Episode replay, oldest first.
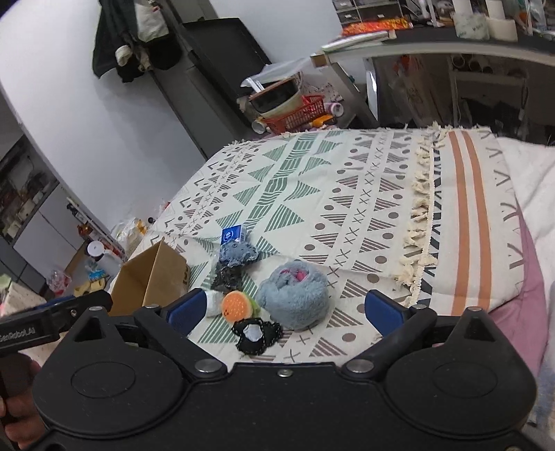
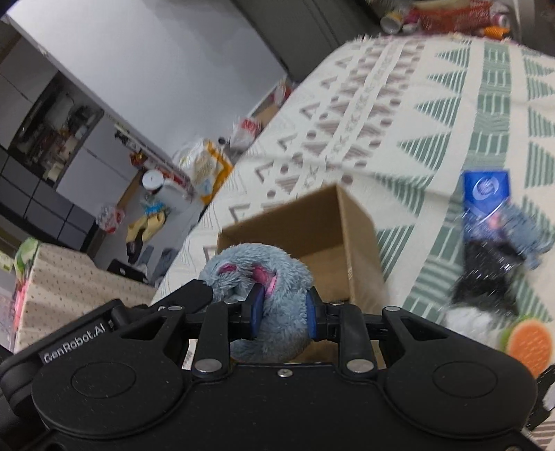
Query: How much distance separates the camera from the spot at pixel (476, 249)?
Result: ~0.182 meters
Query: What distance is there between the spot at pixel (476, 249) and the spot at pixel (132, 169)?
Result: ~2.575 meters
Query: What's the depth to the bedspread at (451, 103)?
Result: ~0.291 meters
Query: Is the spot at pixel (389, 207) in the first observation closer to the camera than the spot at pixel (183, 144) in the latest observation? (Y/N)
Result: Y
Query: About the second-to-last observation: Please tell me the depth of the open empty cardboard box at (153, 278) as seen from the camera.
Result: ~0.409 meters
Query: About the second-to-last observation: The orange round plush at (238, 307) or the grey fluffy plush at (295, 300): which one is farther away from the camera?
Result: the orange round plush
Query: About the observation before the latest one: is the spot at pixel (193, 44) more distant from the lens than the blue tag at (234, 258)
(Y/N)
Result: Y
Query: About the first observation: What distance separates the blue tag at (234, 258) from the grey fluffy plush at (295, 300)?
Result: ~0.161 meters
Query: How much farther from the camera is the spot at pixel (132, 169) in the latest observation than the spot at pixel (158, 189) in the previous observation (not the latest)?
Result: 0.479 meters
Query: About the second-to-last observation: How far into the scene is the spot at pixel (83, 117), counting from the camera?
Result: ~1.099 meters
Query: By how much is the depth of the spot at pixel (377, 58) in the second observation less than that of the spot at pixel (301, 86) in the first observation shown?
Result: 0.328 meters
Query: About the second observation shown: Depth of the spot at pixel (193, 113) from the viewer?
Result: ~1.209 meters
